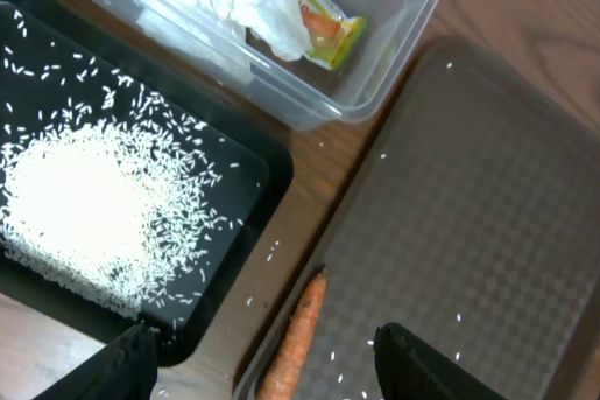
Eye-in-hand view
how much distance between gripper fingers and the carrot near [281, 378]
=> 22.4 centimetres
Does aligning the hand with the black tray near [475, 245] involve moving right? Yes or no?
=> yes
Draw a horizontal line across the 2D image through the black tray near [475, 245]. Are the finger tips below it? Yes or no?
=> yes
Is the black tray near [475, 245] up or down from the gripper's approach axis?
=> down
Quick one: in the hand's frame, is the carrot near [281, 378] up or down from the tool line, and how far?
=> down by 17.6 centimetres
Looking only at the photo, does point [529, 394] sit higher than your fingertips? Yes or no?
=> no
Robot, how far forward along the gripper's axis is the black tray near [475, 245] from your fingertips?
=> 23.6 centimetres
